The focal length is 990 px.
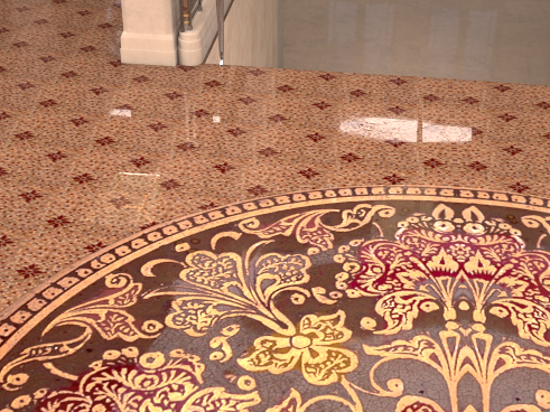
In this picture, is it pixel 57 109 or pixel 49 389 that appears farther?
pixel 57 109

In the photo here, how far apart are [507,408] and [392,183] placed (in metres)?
2.22

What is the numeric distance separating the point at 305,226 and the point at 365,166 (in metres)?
0.89

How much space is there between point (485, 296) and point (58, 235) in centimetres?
252

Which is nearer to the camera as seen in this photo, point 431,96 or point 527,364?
point 527,364

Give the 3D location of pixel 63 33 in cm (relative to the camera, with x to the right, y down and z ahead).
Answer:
(-180, -147, 873)

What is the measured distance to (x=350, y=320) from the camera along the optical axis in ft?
17.1

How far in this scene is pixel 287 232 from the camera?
5.98 metres

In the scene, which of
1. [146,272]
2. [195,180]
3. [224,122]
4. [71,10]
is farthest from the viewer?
[71,10]

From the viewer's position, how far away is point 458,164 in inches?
266

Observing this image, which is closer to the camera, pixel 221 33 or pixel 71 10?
pixel 221 33

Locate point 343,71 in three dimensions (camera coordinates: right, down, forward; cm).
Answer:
(109, -212, 1577)

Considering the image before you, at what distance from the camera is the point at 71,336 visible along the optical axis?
510cm

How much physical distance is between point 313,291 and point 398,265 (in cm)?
57

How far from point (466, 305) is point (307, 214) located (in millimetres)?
1279

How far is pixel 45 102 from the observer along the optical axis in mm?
7513

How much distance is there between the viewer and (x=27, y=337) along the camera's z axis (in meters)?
5.09

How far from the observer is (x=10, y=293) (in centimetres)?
540

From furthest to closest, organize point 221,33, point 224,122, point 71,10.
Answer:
point 71,10, point 221,33, point 224,122

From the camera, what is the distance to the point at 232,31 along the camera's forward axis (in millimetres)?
9525

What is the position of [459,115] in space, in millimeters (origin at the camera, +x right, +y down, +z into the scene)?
(1387, -672, 7407)

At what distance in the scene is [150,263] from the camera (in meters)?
5.68

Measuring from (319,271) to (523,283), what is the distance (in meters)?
1.16
